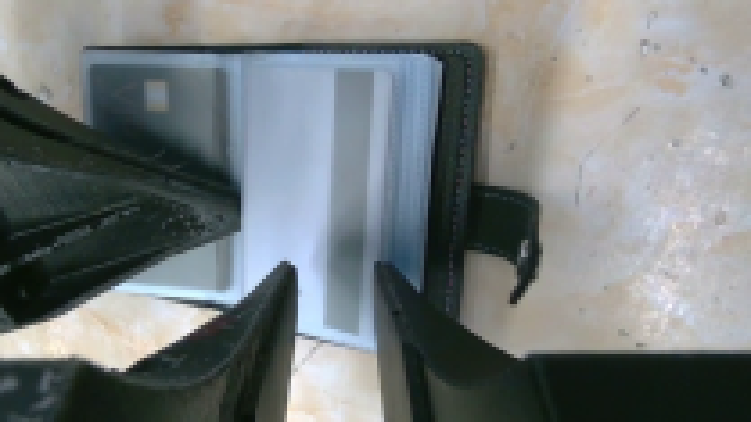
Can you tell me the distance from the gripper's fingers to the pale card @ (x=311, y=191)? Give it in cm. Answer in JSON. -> {"result_cm": 2.8}
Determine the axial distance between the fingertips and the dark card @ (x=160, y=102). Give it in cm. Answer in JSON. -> {"result_cm": 6.3}
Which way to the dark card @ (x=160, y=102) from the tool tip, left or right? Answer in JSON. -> {"result": "left"}
